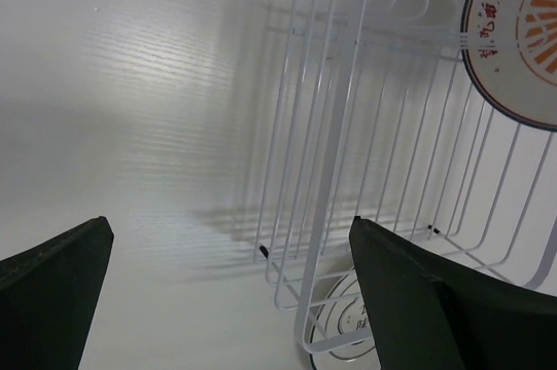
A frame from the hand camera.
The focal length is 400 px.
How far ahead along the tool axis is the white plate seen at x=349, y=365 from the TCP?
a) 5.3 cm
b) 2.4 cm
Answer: a
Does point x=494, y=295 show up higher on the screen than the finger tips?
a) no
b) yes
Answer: a
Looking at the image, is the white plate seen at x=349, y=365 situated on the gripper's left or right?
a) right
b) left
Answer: a
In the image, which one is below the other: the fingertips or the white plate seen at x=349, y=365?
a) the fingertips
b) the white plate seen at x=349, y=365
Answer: b
